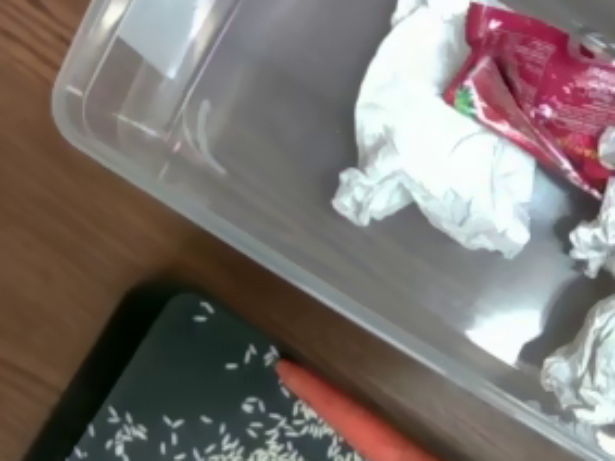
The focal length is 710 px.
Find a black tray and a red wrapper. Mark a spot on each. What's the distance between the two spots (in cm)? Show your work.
Black tray: pixel (177, 366), depth ≈ 37.3 cm
Red wrapper: pixel (548, 90), depth ≈ 30.9 cm
Offset across the image ≈ 21.7 cm
Depth offset = 37.3 − 30.9 = 6.4 cm
Straight-line distance = √(offset across the image² + depth offset²) = √(21.7² + 6.4²) = 22.6 cm
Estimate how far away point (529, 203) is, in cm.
35.3
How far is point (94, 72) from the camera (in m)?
0.273
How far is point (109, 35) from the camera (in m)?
0.271
